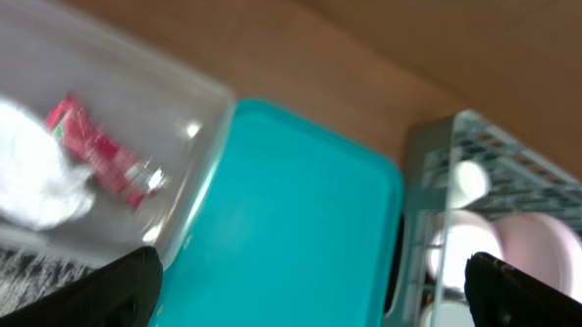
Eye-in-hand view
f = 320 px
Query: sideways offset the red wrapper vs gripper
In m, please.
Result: left 0.191
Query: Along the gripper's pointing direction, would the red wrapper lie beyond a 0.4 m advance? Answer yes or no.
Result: no
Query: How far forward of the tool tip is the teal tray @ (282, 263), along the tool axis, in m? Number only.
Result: 0.236
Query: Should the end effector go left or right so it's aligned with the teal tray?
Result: left
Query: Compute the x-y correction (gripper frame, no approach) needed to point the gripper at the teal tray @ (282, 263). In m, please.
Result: left 0.044, then down 0.241
